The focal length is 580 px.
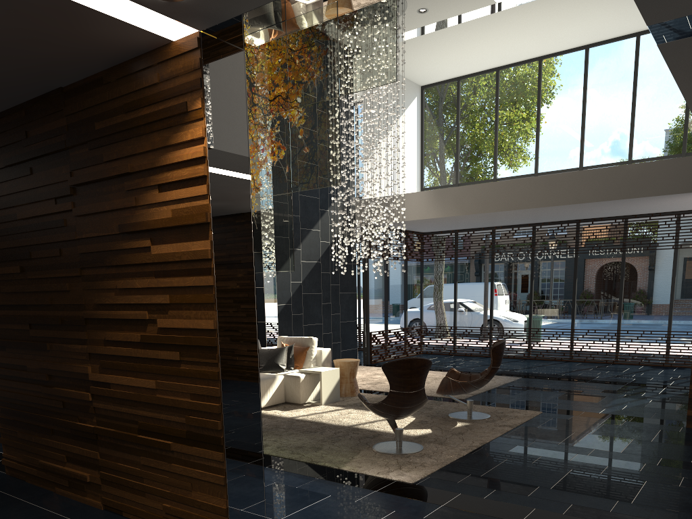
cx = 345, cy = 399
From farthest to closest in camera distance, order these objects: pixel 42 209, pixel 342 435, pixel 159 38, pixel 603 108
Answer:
pixel 603 108 > pixel 342 435 > pixel 42 209 > pixel 159 38

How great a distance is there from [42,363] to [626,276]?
10.4m

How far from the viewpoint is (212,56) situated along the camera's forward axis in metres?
3.00

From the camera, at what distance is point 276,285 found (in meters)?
9.75

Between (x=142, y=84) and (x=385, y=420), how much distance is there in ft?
14.5

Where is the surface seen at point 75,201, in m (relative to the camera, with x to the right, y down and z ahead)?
(-1.75, -1.28, 3.77)

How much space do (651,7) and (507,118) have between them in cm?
1013

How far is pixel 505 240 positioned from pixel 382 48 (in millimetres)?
9294

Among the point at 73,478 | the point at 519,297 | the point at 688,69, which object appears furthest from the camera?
the point at 519,297

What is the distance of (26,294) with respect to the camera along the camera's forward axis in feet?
14.3

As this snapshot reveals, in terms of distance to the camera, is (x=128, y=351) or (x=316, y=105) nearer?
(x=128, y=351)

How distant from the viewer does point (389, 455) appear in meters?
5.38

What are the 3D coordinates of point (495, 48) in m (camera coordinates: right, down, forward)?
(2.81, -6.59, 10.94)

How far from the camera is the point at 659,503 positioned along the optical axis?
4079 mm

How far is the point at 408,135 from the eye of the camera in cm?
1266

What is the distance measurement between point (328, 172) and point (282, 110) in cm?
63

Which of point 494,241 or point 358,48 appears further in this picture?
point 494,241

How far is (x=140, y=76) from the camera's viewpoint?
3.22 metres

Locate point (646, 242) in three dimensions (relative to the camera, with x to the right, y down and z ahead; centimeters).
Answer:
(557, -291, 1081)

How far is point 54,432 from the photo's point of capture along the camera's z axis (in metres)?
4.44

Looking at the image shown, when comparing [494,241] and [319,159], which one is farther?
[494,241]

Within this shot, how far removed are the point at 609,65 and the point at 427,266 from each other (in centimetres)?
509

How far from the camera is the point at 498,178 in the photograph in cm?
1222
